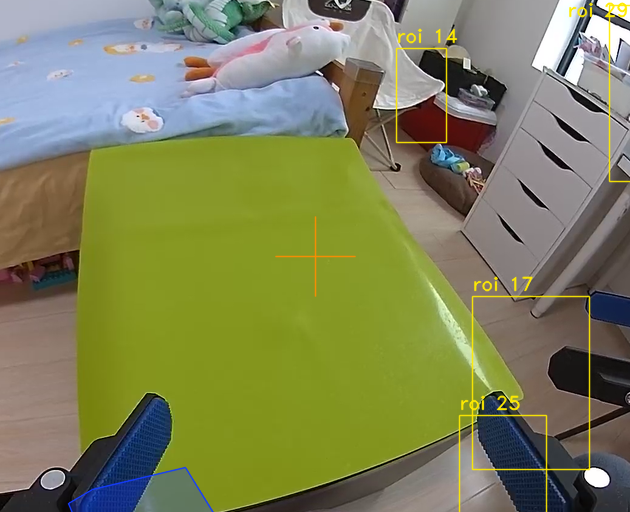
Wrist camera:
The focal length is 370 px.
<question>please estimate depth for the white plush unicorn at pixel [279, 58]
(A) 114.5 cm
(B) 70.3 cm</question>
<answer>B</answer>
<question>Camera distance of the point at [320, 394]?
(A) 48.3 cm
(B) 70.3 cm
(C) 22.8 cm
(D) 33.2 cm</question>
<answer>D</answer>
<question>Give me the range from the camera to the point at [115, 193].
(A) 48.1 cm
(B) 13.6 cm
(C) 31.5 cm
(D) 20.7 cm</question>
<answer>A</answer>
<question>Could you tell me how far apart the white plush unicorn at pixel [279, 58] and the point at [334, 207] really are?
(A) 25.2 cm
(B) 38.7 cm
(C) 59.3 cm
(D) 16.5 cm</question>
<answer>B</answer>
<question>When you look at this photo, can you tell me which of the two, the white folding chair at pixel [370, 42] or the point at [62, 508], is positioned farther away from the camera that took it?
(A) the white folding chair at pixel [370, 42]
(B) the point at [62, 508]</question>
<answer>A</answer>
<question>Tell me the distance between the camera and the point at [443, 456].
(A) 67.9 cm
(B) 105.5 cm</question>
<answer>A</answer>
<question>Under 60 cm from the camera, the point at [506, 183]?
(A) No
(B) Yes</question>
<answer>A</answer>
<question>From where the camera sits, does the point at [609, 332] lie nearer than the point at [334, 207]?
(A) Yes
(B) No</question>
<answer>B</answer>
